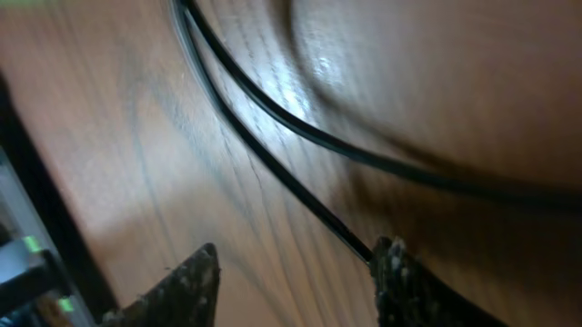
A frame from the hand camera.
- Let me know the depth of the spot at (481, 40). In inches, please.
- 3.0 in
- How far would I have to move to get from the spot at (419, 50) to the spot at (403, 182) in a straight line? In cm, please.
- 4.1 cm
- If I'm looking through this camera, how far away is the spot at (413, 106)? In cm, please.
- 8.9 cm
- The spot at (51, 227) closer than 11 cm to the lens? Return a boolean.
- False
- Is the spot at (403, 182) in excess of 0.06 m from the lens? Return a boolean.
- True
